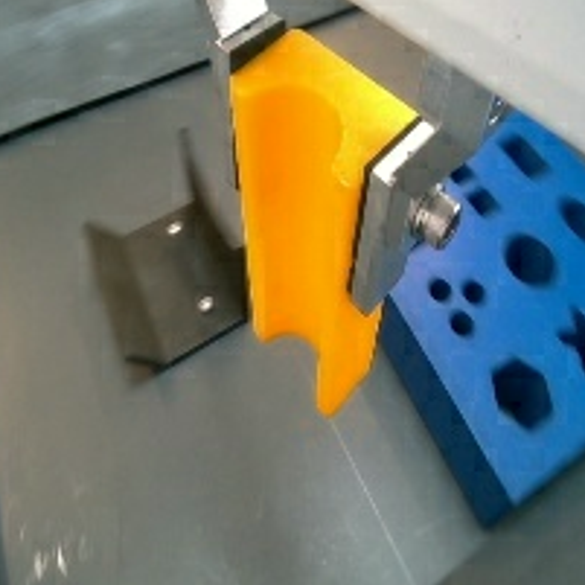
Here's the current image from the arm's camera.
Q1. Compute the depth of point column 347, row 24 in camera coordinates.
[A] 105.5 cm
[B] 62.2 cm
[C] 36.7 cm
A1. B

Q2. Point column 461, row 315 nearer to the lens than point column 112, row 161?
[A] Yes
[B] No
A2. A

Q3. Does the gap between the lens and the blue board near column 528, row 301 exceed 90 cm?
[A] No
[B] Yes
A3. A

